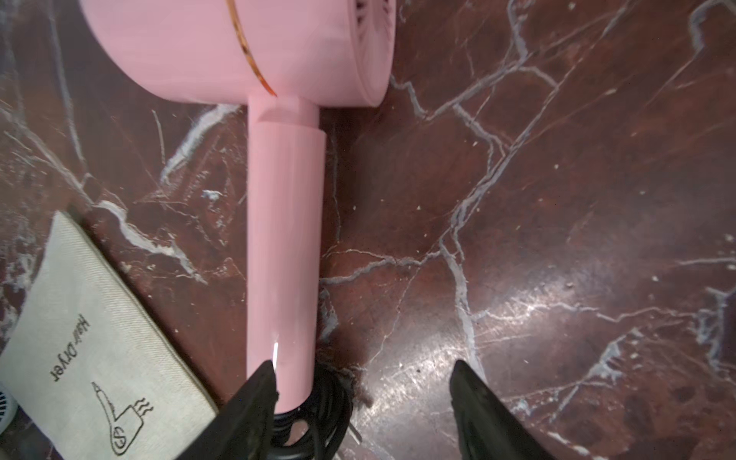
Q1. From this vantage point, how far off is the pale pink hair dryer near <236, 51>?
A1. 3.6 inches

Q2. How far must I push the gripper forward so the fingertips line up with the beige drawstring pouch near <96, 376>?
A2. 3.4 inches

Q3. is the gripper right of the beige drawstring pouch near <96, 376>
A3. yes

Q4. Vertically, in the tool's frame, how far is it from the tool tip's line to the beige drawstring pouch near <96, 376>?
A4. down by 5.0 inches

Q5. The pale pink hair dryer near <236, 51> is the target. How far do I shift sideways and vertically to align?
A5. left by 1.8 inches and up by 3.9 inches

